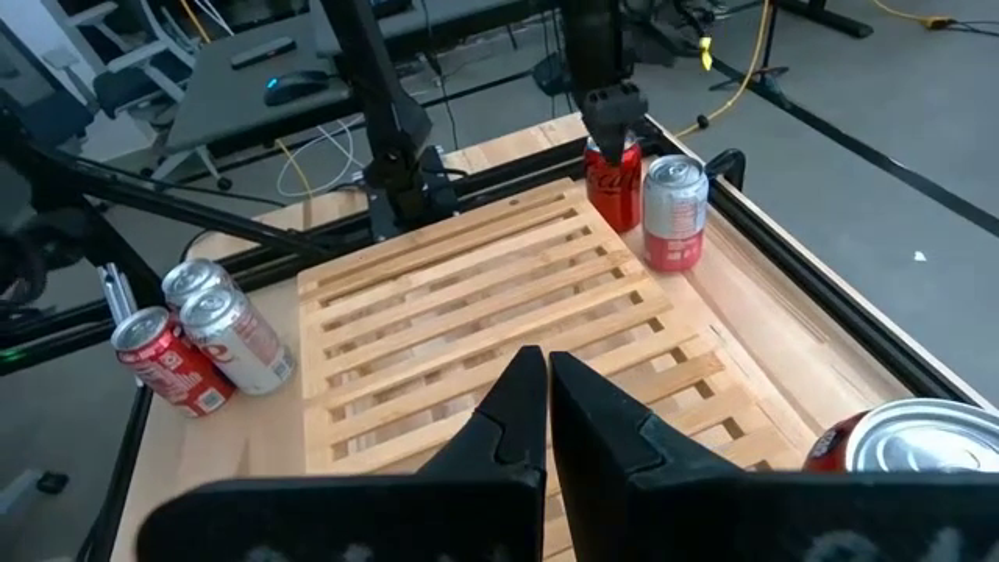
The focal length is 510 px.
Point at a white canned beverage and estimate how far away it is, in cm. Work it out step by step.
Pixel: (227, 328)
Endpoints: (195, 295), (281, 381)
Size in the image = sqrt((281 - 195)^2 + (381 - 295)^2) = 122 px
True size ≈ 12.6 cm
Distance from the camera = focal length * true size / size in the image = 510 * 12.6 / 122 = 52.7 cm
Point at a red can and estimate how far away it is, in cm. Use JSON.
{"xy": [612, 180], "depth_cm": 56.8}
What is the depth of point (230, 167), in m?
2.845
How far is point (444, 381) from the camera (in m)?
0.330
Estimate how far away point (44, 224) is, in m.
0.546
